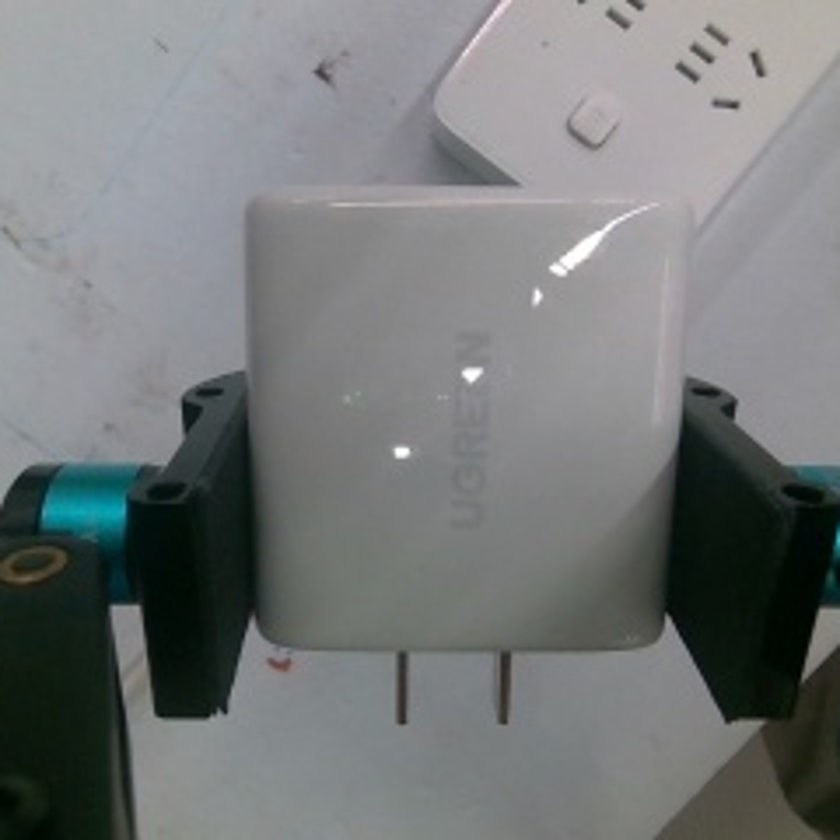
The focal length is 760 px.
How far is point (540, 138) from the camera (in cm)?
22.2
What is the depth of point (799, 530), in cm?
7.1
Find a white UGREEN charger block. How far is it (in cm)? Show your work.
Pixel: (467, 309)
Edge pixels: (469, 190), (469, 649)
Apparent size = 649 - 190 = 459 px
Real size ~ 5.4 cm
Depth = focal length * real size / apparent size = 760 * 5.4 / 459 = 8.9 cm
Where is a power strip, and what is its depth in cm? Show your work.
Pixel: (631, 96)
Edge pixels: (435, 112), (789, 112)
Apparent size = 789 - 435 = 354 px
Real size ~ 10.1 cm
Depth = focal length * real size / apparent size = 760 * 10.1 / 354 = 21.7 cm
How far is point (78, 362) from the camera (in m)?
0.274
